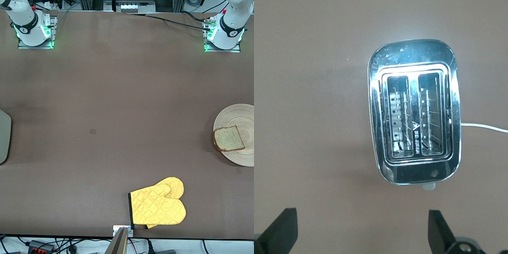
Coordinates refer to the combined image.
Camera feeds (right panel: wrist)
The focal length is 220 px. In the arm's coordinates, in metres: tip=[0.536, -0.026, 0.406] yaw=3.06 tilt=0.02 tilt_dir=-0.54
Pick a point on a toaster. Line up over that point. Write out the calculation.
Toaster: pixel (414, 112)
Going straight down, the gripper lands at: (375, 154)
Error right in the picture: about 0.068 m
Error up in the picture: about 0.072 m
Picture right, in the arm's axes = (cos(yaw), sin(yaw)) = (cos(3.06), sin(3.06)) = (-0.997, 0.082)
Picture up, in the arm's axes = (-sin(yaw), cos(yaw)) = (-0.082, -0.997)
Move = error right * picture right + error up * picture up = 0.068 * (-0.997, 0.082) + 0.072 * (-0.082, -0.997) = (-0.074, -0.066) m
Goal = tip + move = (0.536, -0.026) + (-0.074, -0.066) = (0.462, -0.092) m
Distance to move = sqrt((-0.074)^2 + (-0.066)^2) = 0.099 m
Lined up before moving (within 0.02 m)? 0.099 >= 0.02, so no
